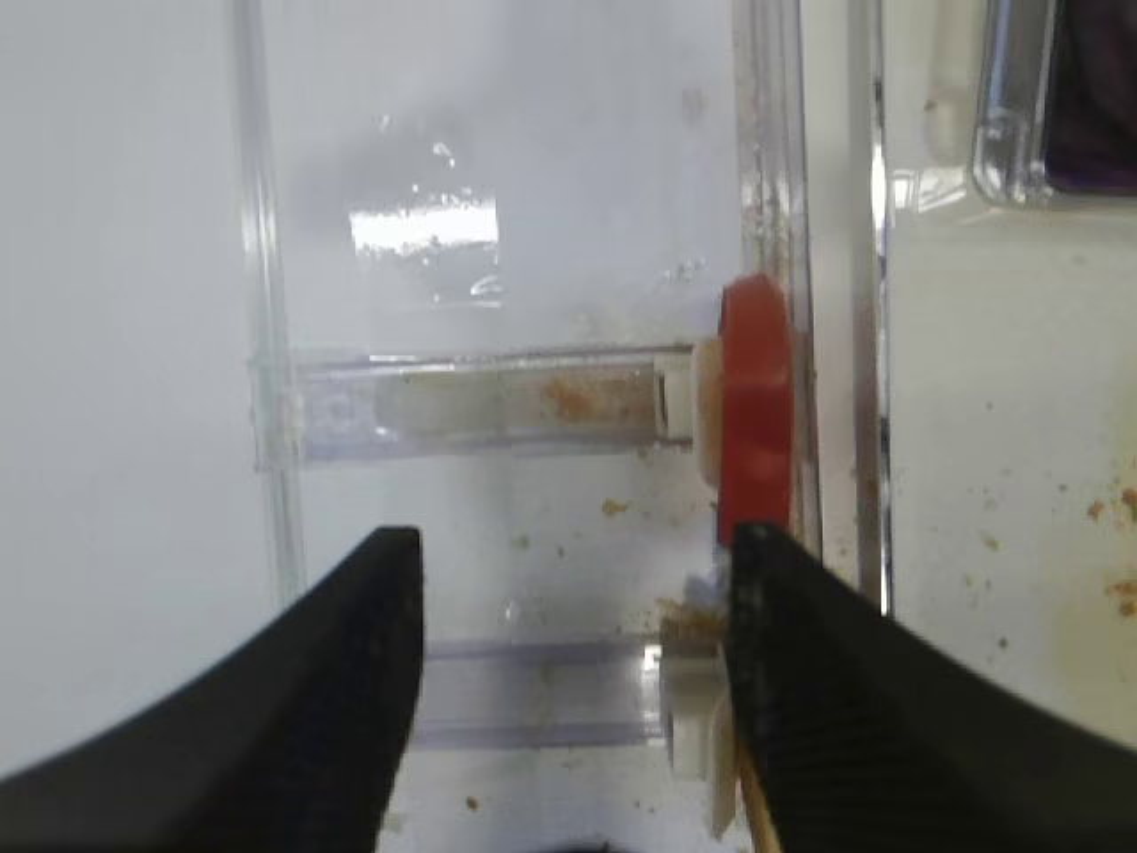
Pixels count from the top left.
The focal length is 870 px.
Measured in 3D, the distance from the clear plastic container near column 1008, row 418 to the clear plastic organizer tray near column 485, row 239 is 178 mm.
